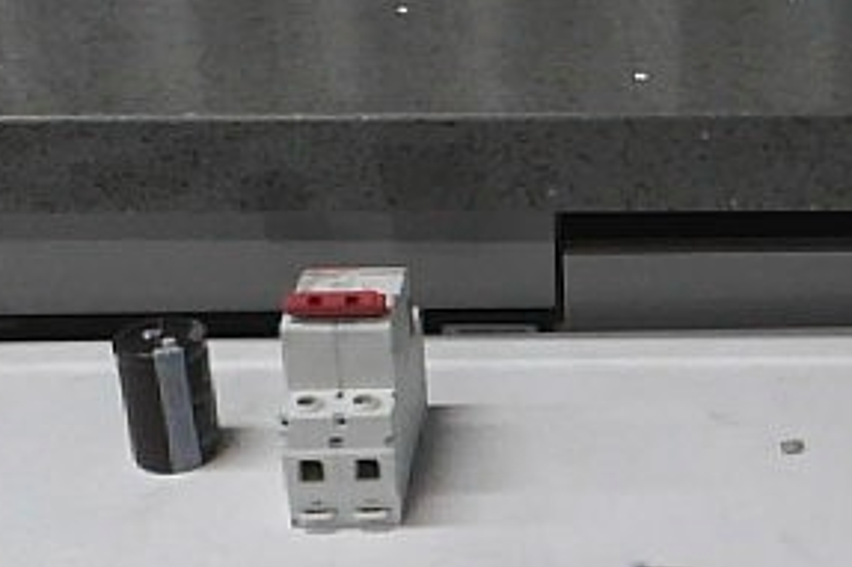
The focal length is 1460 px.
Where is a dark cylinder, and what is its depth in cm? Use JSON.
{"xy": [161, 351], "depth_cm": 47.0}
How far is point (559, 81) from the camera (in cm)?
57.9
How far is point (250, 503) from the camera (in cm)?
47.1
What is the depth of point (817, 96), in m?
0.554
